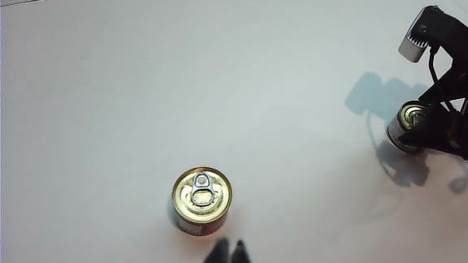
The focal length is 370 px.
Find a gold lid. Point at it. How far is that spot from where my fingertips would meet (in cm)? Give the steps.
Where the fingertips would meet: at (230, 254), depth ≈ 9.5 cm
Gold lid: at (201, 192), depth ≈ 32.2 cm
Ahead = object depth - fingertip depth = 32.2 - 9.5 = 22.7 cm
Right of the fingertips ≈ -4.8 cm
Down from the fingertips ≈ 3.8 cm
Total distance = √(ahead² + right² + down²) = √(22.7² + (-4.8)² + 3.8²) = 23.5 cm
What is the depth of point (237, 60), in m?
0.50
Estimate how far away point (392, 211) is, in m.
0.41
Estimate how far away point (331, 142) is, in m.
0.45
